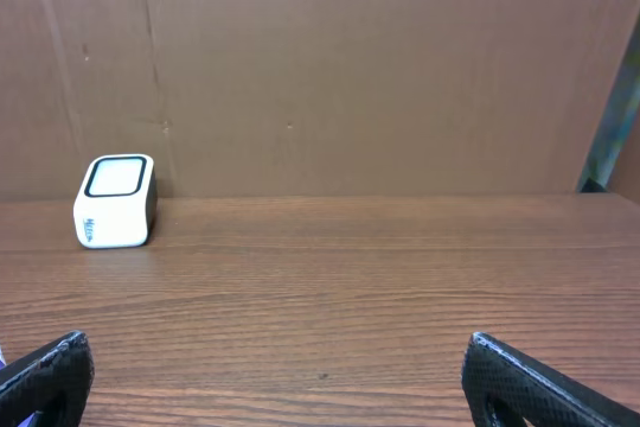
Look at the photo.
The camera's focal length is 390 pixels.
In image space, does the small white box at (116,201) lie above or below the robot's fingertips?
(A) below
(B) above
(B)
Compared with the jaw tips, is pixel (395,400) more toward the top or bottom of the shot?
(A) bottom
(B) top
(A)
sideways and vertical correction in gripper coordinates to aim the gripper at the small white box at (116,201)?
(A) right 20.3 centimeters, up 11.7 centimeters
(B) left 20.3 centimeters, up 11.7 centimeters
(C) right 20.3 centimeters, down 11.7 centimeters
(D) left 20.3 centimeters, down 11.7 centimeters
(D)
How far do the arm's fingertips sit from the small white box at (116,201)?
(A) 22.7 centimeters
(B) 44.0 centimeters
(B)
